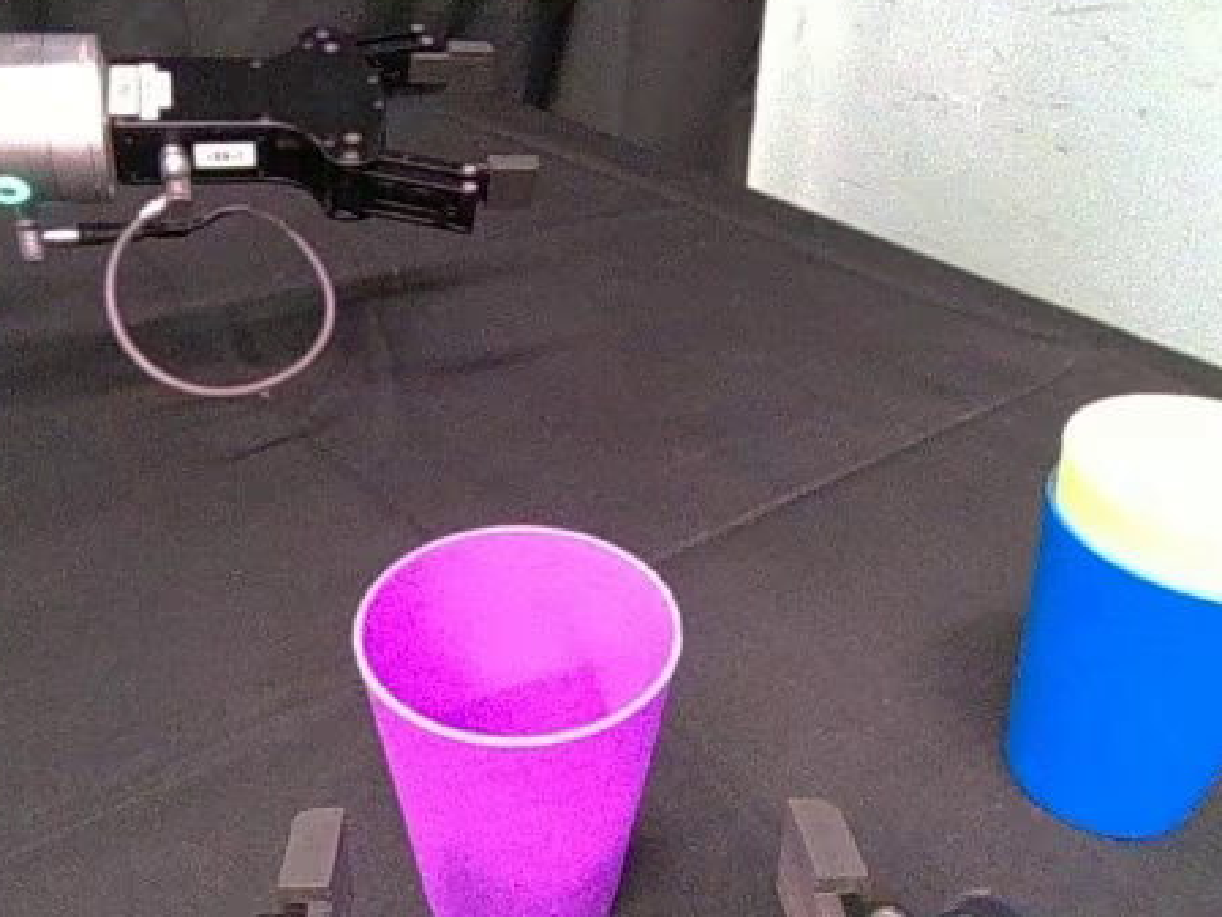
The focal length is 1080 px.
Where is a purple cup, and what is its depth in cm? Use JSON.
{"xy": [515, 646], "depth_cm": 24.5}
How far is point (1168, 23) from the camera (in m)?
0.674
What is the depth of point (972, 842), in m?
0.261
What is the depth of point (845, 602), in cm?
33.7
